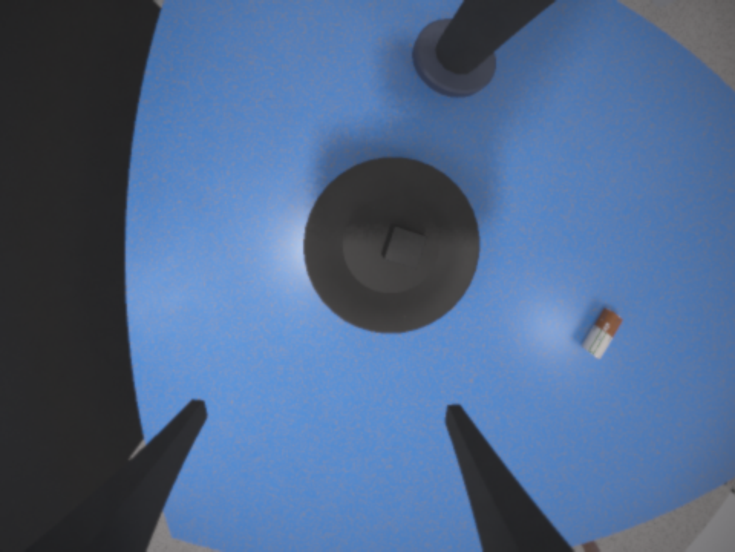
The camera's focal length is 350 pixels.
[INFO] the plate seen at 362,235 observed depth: 0.360 m
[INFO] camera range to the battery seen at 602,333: 0.380 m
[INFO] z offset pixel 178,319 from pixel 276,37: 0.065 m
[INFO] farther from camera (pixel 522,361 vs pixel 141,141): pixel 522,361
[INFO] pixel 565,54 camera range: 0.325 m
